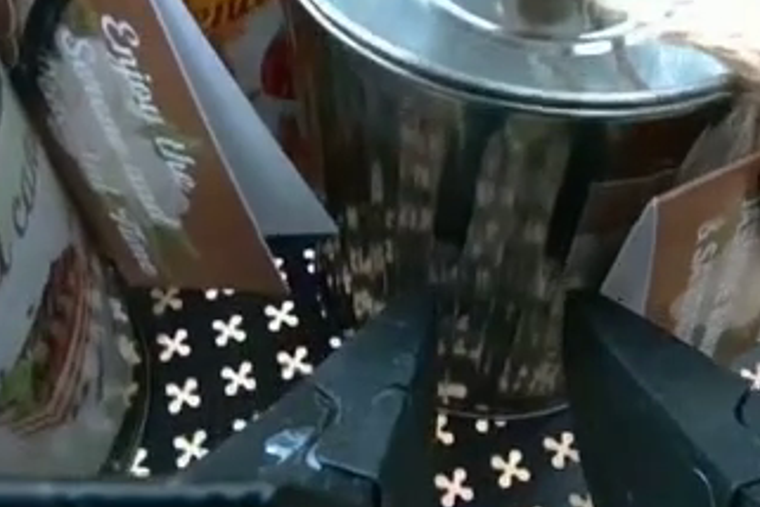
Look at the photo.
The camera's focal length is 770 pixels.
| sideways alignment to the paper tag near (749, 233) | 2.8 centimetres right. |
